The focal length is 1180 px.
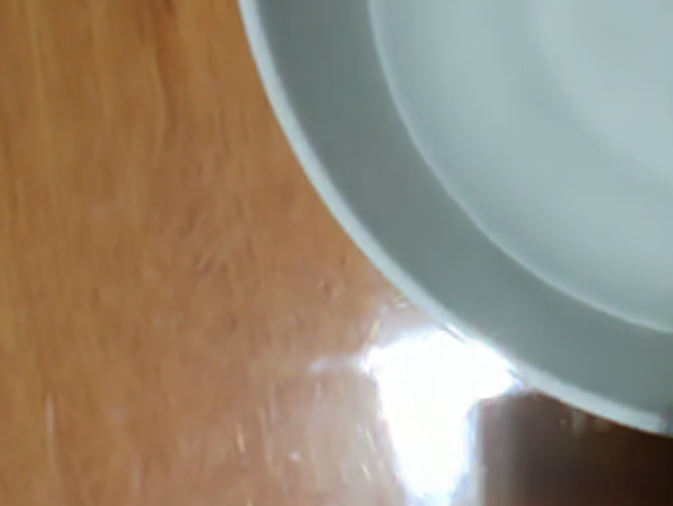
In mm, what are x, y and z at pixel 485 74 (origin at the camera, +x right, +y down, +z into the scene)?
(30, -36, 240)

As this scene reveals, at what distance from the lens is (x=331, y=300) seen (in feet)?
0.89

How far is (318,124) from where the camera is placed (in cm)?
19.5

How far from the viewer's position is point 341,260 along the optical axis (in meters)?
0.27

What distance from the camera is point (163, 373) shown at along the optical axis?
279mm

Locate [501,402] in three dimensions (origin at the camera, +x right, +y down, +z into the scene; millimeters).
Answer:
(37, 33, 262)

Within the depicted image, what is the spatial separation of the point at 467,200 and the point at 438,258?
0.03 meters

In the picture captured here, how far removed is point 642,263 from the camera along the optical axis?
0.763 feet

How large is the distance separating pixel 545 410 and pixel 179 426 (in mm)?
84

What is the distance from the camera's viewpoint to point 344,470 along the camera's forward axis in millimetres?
269

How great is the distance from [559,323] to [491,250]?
23 millimetres

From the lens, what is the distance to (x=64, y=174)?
28.5 cm

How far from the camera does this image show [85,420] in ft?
0.93

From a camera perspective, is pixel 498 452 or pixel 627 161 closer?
pixel 627 161

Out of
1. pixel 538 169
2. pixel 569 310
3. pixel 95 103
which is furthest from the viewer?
pixel 95 103

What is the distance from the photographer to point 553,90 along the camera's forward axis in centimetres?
24.2

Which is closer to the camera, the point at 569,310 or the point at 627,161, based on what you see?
the point at 569,310

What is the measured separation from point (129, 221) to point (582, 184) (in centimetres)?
10.7

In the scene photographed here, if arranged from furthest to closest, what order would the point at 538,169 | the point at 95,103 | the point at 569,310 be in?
the point at 95,103 → the point at 538,169 → the point at 569,310

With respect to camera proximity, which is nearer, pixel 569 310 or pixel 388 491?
pixel 569 310

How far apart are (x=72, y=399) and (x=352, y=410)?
0.217ft

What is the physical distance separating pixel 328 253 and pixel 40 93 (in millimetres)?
78

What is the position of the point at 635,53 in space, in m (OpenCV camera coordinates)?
(0.062, -0.041, 0.241)
